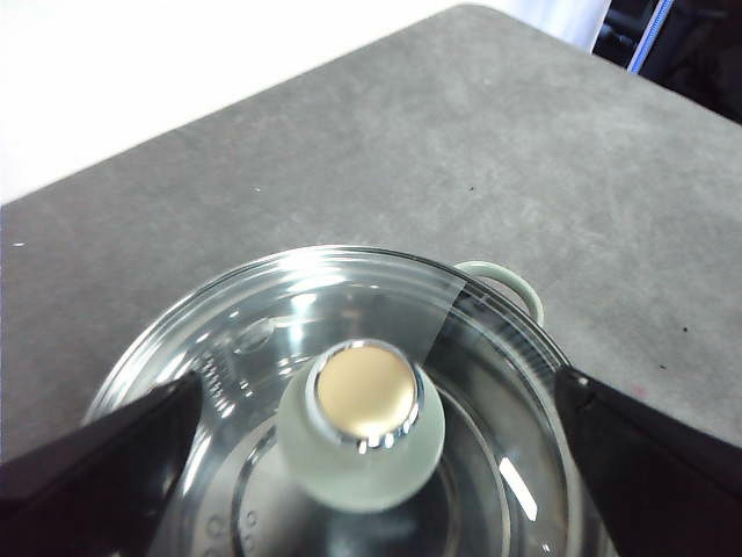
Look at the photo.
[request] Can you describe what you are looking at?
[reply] I see a pot with a clear glass lid and a round knob on a grey tabletop, with dark gripper fingers on either side of the lid.
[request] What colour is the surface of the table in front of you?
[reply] The surface of the table is grey.
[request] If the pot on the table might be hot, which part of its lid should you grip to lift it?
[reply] The knob on top
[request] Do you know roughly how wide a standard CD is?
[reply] About 12 centimetres
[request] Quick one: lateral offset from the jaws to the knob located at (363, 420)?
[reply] 6 mm left
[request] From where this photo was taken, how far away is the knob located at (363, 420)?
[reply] 197 mm
